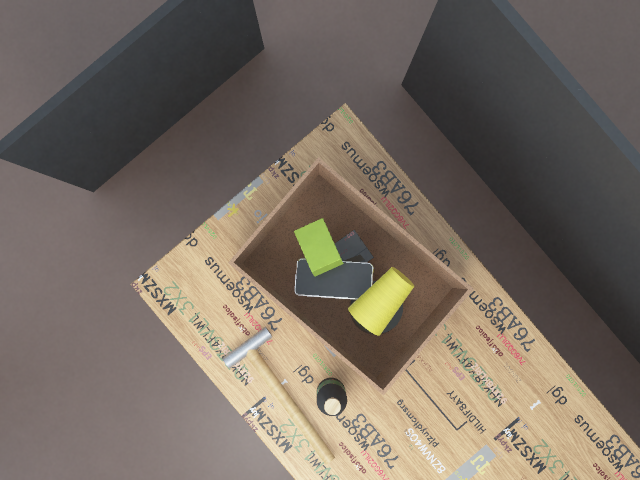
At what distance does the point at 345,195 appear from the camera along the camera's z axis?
80.50 inches

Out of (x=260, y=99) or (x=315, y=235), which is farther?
(x=260, y=99)

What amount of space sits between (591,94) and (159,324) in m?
1.33

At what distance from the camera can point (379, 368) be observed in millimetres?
2058

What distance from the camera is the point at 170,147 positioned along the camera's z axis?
2696 mm

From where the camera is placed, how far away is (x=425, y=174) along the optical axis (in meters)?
2.69

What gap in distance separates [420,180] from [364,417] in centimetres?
84.8

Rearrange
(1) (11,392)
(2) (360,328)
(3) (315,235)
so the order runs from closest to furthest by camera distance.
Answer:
(3) (315,235)
(2) (360,328)
(1) (11,392)

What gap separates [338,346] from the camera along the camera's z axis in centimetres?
202.7

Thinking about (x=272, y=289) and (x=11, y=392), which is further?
(x=11, y=392)

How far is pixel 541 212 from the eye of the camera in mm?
2385

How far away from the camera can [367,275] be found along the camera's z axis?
1.91 m

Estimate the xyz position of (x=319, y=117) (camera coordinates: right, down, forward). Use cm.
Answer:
(-0.1, -33.3, 270.0)

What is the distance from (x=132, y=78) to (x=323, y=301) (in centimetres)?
61.4

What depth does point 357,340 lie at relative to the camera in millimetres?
2060

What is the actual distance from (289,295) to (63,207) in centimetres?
91.4

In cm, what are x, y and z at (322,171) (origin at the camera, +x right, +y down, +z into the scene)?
(0.5, -13.5, 196.0)
